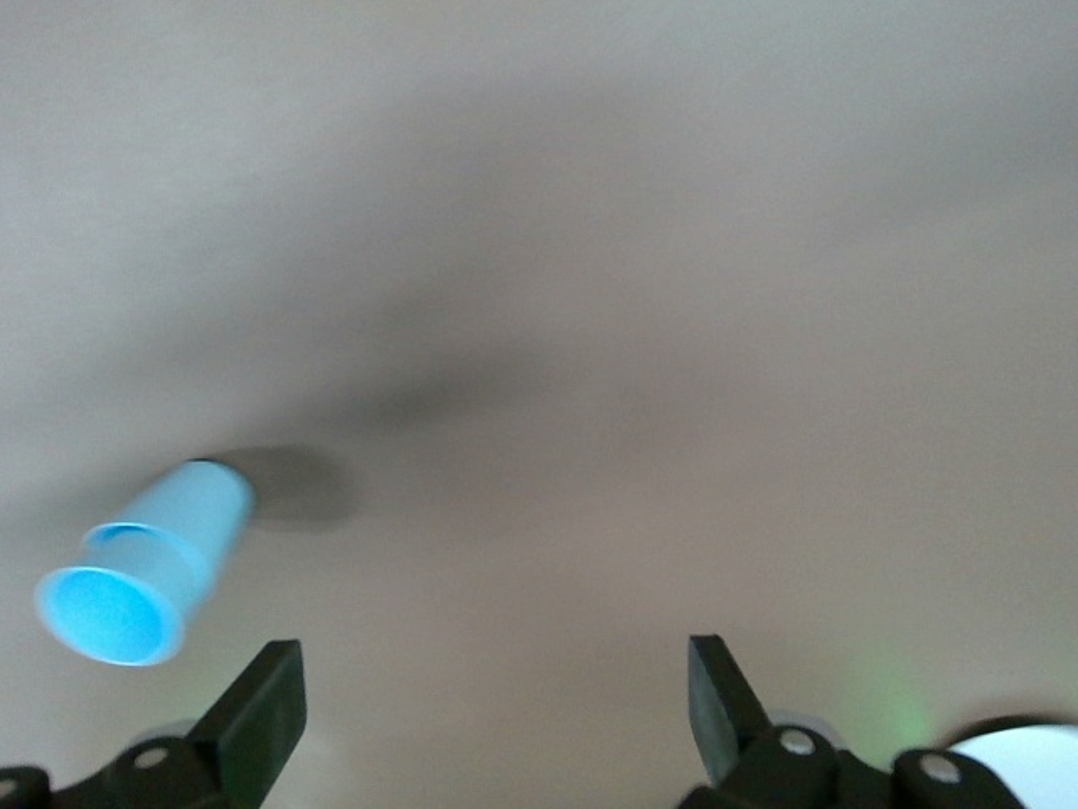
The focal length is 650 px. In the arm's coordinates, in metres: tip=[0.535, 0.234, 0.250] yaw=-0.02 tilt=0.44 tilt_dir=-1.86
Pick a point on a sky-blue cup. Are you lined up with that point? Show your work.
Sky-blue cup: pixel (122, 607)
Going straight down, the gripper lands at: (572, 289)
Offset right in the image: about -0.276 m
Offset up in the image: about -0.184 m
Image right, in the arm's axes = (cos(yaw), sin(yaw)) = (cos(-0.02), sin(-0.02)) = (1.000, -0.020)
Image up, in the arm's axes = (-sin(yaw), cos(yaw)) = (0.020, 1.000)
Move = offset right * image right + offset up * image up = -0.276 * (1.000, -0.020) + (-0.184) * (0.020, 1.000) = (-0.280, -0.178) m
New position = tip + move = (0.535, 0.234) + (-0.280, -0.178) = (0.255, 0.056) m
Length of the move = sqrt((-0.280)^2 + (-0.178)^2) = 0.332 m
Lined up (within 0.02 m)? 0.332 >= 0.02, so no
